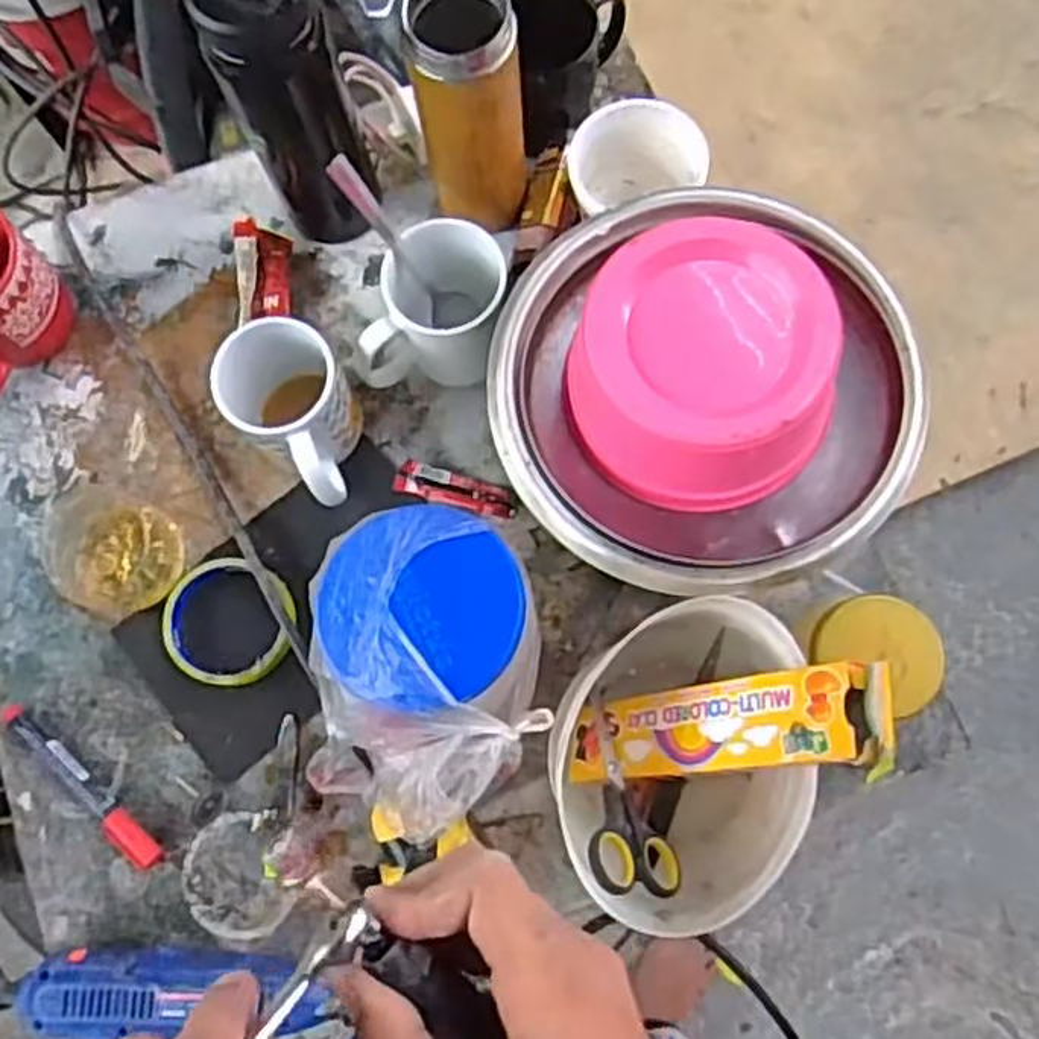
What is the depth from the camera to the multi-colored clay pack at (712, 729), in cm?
54.5
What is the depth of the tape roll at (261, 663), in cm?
66.4
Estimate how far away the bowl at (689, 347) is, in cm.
56.1
